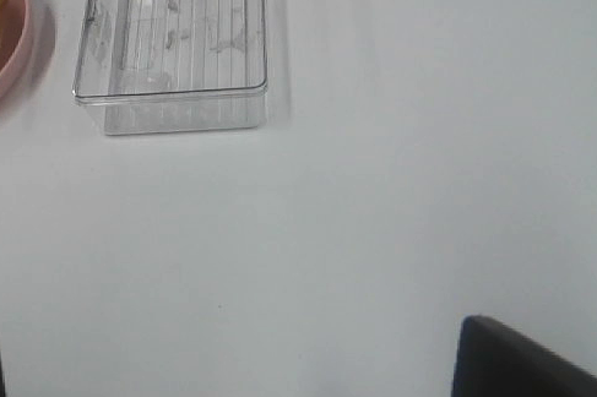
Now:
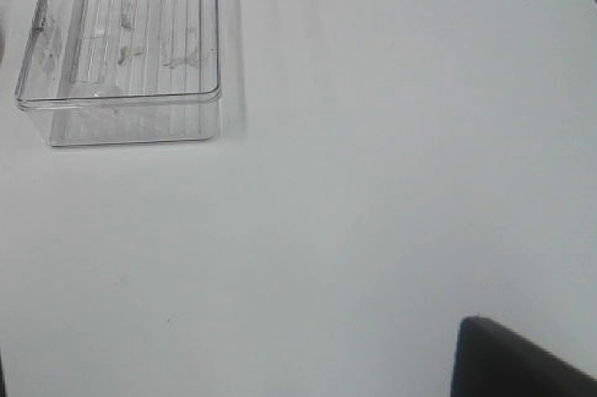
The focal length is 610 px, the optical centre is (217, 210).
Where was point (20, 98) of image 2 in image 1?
[77, 94]
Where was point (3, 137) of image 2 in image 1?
[60, 126]
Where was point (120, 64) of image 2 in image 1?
[168, 48]
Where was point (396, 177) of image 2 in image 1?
[439, 164]
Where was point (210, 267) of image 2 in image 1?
[258, 255]
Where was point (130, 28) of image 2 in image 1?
[176, 10]
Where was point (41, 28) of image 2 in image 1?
[92, 18]
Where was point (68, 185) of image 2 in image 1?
[123, 173]
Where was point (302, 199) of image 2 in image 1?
[346, 187]
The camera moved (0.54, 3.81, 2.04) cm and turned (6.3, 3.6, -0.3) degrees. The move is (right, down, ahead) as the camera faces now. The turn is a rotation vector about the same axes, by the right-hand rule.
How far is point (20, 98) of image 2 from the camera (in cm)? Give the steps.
Match in image 1: (77, 94)
Lens distortion: small
Without the rotation = (77, 94) rotated by (-6.3, -3.6, 0.3) degrees = (39, 160)
Shift in y = 160 - 98 = 62 px
Pixels from centre = 160 - 210 = -50 px
Depth = (focal length · move down - pixels from centre · move ahead) / shift = (610 · 3.81 - (-50) · 2.04) / 62 = (2324.1 - (-102)) / 62 = 2426.1 / 62 = 39.1 cm
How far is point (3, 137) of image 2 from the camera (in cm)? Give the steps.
Match in image 1: (60, 126)
Lens distortion: small
Without the rotation = (60, 126) rotated by (-6.3, -3.6, 0.3) degrees = (20, 192)
Shift in y = 192 - 137 = 55 px
Pixels from centre = 192 - 210 = -18 px
Depth = (focal length · move down - pixels from centre · move ahead) / shift = (610 · 3.81 - (-18) · 2.04) / 55 = (2324.1 - (-36.72)) / 55 = 2360.82 / 55 = 42.9 cm
